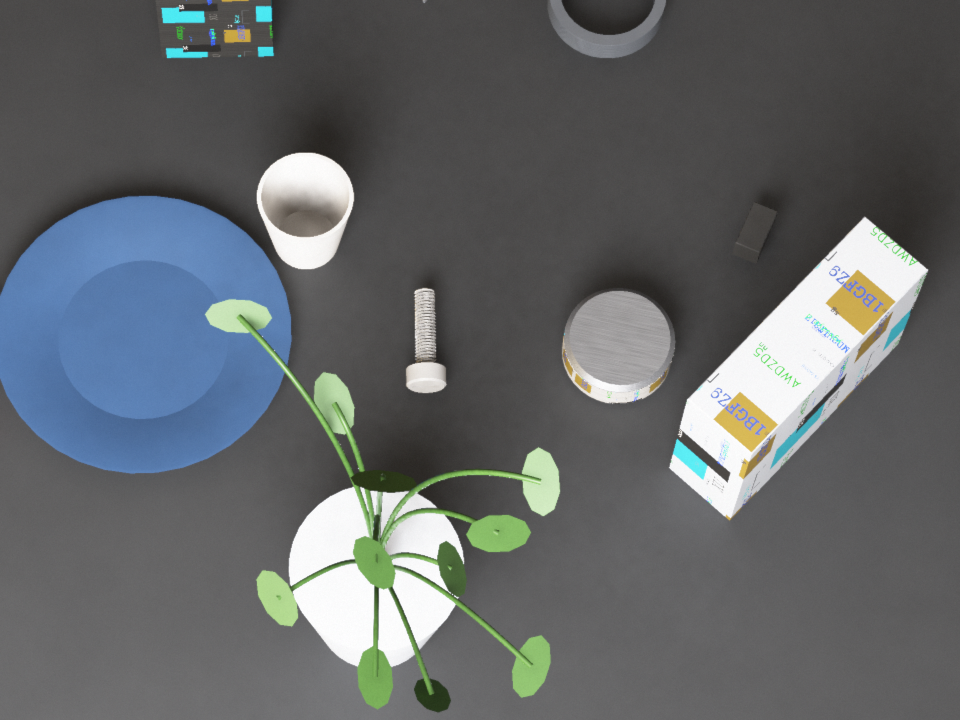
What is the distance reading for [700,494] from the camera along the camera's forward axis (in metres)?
2.701

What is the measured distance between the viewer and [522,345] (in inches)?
107.88

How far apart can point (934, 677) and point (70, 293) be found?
71.9 cm

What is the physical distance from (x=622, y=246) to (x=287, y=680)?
1.423ft

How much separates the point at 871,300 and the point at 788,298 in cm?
6.1

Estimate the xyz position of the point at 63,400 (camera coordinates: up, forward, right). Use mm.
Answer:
(-31, 2702, -316)

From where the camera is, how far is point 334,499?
2572mm

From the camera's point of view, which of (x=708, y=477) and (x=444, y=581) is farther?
(x=708, y=477)

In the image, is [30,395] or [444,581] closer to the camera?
[444,581]

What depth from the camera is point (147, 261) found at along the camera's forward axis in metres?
2.749

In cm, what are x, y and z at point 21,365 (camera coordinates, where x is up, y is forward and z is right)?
(-0.4, 270.6, -34.8)

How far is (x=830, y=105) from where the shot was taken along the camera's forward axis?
282.1 cm

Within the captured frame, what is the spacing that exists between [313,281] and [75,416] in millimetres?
213

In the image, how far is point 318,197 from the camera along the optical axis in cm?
274.9

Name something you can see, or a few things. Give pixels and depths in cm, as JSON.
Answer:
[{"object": "plate", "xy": [140, 335], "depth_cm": 272.8}, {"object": "cup", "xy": [305, 208], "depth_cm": 276.7}]

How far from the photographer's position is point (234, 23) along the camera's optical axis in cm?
276.1

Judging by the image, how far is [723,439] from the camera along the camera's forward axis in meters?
2.572
